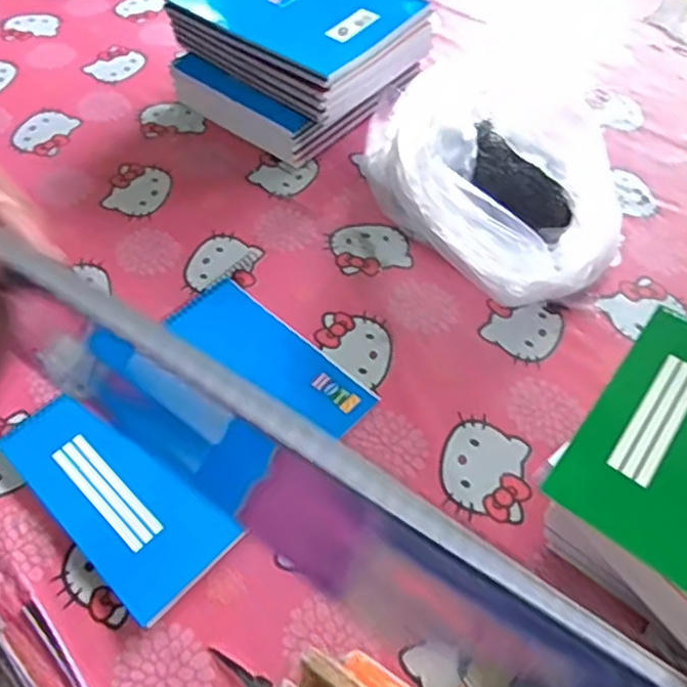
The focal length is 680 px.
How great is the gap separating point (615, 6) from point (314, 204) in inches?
26.46

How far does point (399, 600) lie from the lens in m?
0.507

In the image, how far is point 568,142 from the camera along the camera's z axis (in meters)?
0.699

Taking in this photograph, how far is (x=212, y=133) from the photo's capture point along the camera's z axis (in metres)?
0.816

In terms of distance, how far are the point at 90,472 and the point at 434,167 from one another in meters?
0.399

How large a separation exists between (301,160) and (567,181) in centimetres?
30.1

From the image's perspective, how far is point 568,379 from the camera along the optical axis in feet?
2.087

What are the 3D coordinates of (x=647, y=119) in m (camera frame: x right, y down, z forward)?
(0.393, -0.291, 0.871)

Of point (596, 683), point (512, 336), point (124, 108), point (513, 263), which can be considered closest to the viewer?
point (596, 683)

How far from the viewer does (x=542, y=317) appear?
2.209ft

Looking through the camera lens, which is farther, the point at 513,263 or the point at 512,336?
the point at 512,336

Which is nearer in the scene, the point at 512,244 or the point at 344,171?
the point at 512,244

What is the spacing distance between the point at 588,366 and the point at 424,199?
216 mm

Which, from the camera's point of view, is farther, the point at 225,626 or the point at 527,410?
the point at 527,410

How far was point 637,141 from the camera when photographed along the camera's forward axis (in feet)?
2.746

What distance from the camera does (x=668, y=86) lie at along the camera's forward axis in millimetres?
927

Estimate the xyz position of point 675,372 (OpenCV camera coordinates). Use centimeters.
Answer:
(24.1, 1.9, 51.1)

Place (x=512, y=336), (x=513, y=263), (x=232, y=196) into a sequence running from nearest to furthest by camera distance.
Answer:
1. (x=513, y=263)
2. (x=512, y=336)
3. (x=232, y=196)

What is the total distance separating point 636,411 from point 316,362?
0.269 meters

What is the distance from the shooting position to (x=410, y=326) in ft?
2.160

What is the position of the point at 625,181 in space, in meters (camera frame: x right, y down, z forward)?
(0.329, -0.191, 0.794)

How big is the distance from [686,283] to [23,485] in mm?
649

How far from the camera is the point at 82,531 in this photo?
53.0 cm
